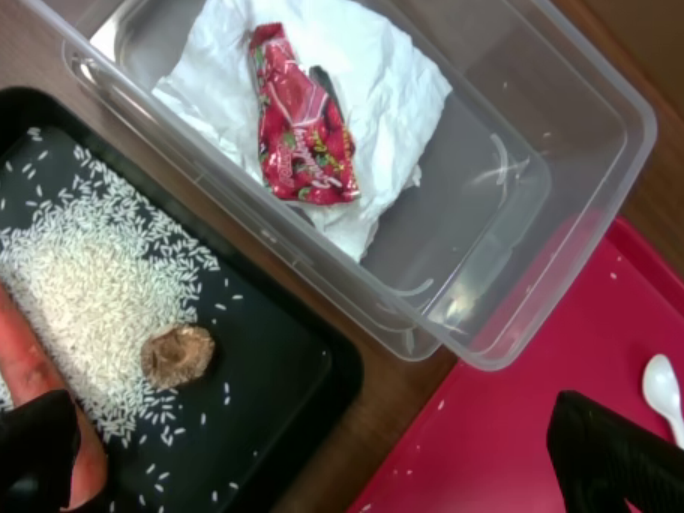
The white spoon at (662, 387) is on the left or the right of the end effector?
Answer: right
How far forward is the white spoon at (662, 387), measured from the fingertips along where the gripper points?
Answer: 22.7 centimeters
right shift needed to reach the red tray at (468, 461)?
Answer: yes
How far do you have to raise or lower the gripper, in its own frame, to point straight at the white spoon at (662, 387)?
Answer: 20.2 centimeters down
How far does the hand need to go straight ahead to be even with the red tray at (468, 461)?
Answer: 18.0 centimeters
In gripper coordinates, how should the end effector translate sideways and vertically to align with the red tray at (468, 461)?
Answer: 11.2 centimeters right, then 23.0 centimeters down
